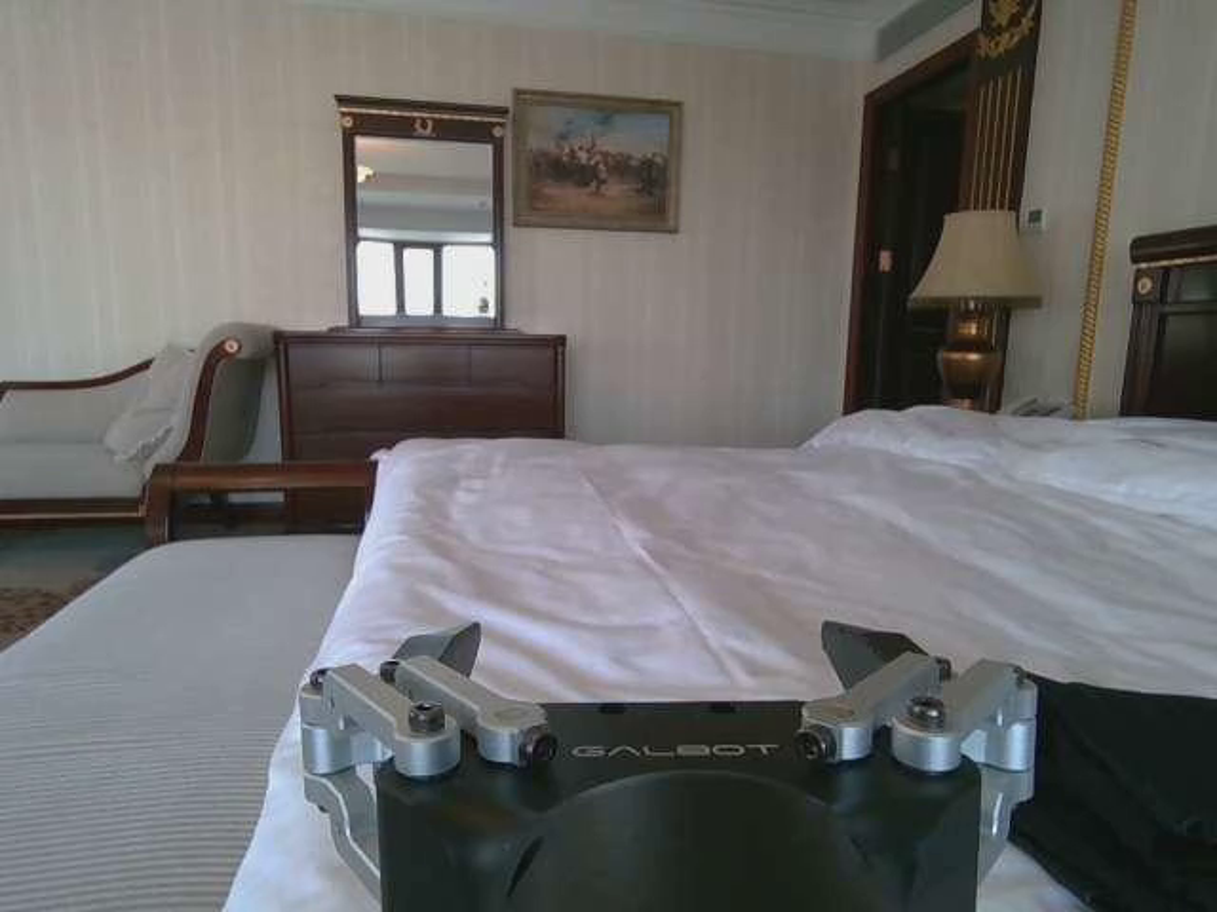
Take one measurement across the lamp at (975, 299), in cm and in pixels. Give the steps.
Actual size ≈ 58.6 cm
Opposite edges: (941, 377), (1013, 213)
Size in the image = √((1013 − 941)² + (377 − 213)²) = 179 px
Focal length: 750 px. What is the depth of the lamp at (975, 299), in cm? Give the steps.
Depth = focal length × actual size / size in the image = 750 × 58.6 / 179 = 245.5 cm
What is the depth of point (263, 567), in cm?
132.8
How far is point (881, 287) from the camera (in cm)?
378.1
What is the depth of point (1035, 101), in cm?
265.2
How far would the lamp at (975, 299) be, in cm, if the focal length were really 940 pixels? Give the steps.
Depth = focal length × actual size / size in the image = 940 × 58.6 / 179 = 307.7 cm
